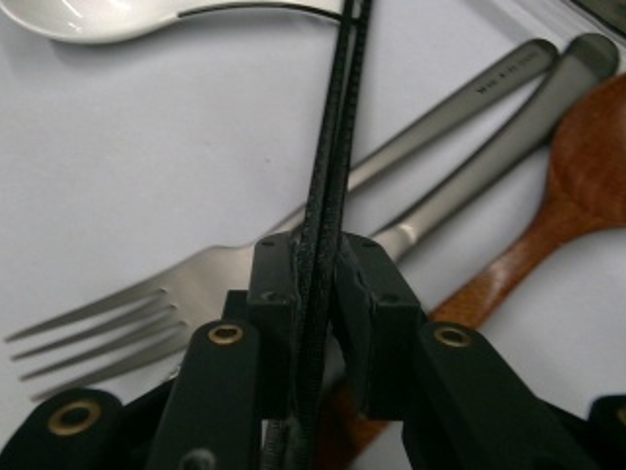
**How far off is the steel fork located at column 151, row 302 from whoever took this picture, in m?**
~0.116 metres

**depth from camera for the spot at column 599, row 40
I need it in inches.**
~6.0 inches

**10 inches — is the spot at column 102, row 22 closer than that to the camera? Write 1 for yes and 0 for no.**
1

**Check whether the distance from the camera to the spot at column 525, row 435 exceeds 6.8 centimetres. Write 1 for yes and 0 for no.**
0

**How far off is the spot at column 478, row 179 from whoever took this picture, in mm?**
~131 millimetres

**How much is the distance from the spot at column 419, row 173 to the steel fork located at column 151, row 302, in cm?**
~9.0 centimetres

